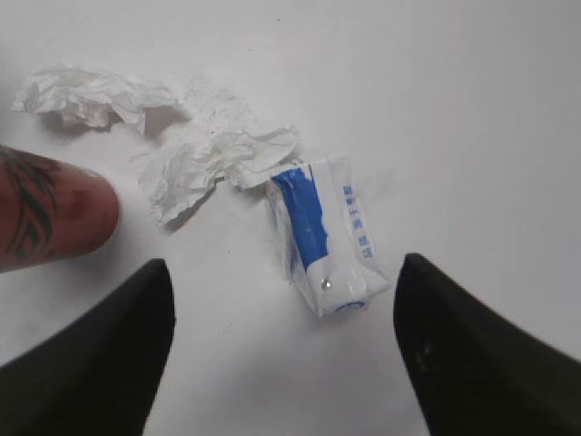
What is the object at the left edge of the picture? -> It is a reddish, rounded object with a dark marking, only partly in view.
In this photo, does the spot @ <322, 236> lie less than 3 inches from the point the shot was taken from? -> nope
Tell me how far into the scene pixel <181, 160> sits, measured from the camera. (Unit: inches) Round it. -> Looking through the camera, pixel <181, 160> is about 10 inches away.
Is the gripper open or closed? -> The gripper is open.
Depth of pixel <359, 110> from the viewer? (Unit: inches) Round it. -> Seen from the camera, pixel <359, 110> lies at a depth of 12 inches.
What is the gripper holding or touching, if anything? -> Nothing
